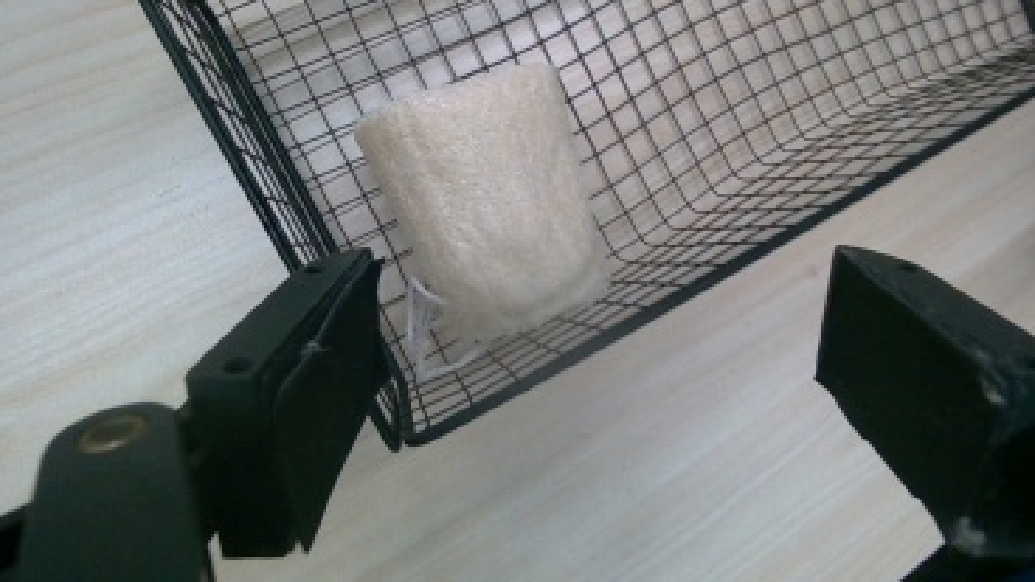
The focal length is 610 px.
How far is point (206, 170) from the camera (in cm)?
21.3
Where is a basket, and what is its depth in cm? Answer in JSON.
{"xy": [786, 46], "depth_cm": 27.1}
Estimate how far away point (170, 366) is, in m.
0.21
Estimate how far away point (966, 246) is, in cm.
29.6
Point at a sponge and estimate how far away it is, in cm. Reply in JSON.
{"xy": [471, 153], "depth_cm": 17.2}
